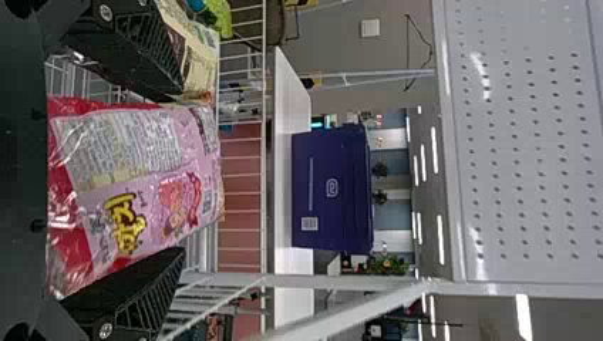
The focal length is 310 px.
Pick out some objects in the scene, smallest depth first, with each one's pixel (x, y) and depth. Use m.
white perforated metal panel: [521, 104]; 0.380 m
blue box: [332, 174]; 1.283 m

